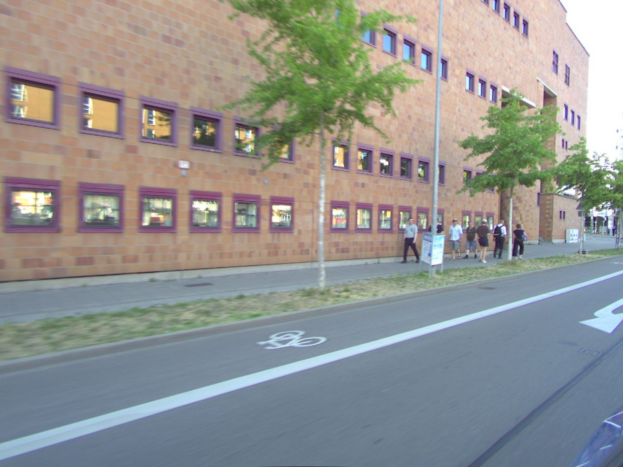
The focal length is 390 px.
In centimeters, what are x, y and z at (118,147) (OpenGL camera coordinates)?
(-424, 182, -842)

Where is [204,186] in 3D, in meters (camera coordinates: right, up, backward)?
(-2.72, 1.14, -9.75)

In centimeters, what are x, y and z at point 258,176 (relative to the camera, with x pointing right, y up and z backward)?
(-149, 153, -1077)

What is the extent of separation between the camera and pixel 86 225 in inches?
317

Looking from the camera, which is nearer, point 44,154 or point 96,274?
point 44,154

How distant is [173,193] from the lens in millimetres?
9252

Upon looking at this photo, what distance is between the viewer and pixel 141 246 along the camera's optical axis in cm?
884

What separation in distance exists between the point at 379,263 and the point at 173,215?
24.4 feet

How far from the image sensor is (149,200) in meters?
9.08

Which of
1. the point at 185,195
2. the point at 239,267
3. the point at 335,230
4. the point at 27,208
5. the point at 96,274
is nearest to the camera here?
the point at 27,208

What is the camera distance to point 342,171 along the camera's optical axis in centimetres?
1292

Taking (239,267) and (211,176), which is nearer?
(211,176)

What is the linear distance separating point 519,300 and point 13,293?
10132 mm

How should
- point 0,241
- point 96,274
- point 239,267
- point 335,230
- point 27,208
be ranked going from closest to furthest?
point 0,241 → point 27,208 → point 96,274 → point 239,267 → point 335,230

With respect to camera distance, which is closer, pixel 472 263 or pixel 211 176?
pixel 211 176

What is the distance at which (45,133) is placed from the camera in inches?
297

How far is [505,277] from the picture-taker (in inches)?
483

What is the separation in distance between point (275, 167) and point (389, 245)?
5760mm

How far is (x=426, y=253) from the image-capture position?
11970 millimetres

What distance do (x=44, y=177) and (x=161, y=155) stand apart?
2367 millimetres

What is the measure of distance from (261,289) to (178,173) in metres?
3.46

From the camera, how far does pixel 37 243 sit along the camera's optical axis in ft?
24.8

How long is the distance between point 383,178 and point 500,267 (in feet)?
17.0
